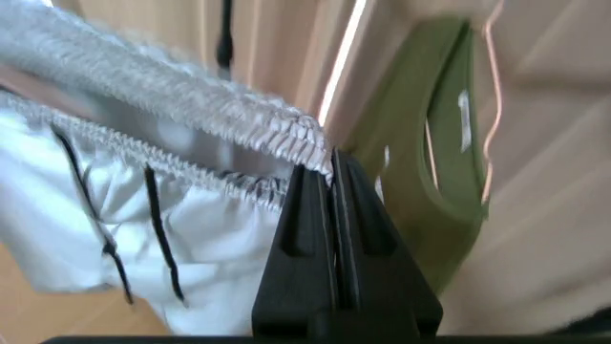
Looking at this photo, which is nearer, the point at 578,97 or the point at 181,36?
the point at 578,97

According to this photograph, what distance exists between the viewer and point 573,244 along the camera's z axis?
629 mm

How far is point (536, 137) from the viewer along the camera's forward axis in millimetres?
541

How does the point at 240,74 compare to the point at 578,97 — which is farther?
the point at 240,74

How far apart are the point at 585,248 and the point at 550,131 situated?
0.948 feet

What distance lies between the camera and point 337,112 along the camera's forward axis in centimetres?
71.0

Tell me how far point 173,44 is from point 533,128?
871 millimetres

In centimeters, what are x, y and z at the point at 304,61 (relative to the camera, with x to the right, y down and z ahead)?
(0.3, -23.3, 66.2)

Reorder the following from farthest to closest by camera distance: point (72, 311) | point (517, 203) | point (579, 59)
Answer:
point (72, 311) → point (517, 203) → point (579, 59)

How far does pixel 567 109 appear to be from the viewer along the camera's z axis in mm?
491

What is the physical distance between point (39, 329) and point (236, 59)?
975 mm

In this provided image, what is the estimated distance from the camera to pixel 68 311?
0.951m

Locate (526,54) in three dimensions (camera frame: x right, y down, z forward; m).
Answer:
(0.339, -0.176, 0.467)

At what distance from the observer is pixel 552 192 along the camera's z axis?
584mm

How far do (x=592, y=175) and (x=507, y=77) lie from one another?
0.754ft

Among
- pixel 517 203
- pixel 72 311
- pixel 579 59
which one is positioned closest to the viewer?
pixel 579 59

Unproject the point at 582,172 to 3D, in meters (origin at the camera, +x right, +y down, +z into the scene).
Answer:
(0.485, 0.002, 0.534)

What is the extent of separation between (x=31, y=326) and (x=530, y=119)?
1.369m

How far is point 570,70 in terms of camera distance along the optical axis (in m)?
0.456

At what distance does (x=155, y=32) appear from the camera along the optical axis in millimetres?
842

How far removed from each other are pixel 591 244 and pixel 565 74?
372mm

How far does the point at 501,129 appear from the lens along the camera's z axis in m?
0.563

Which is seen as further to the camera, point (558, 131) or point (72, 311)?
point (72, 311)
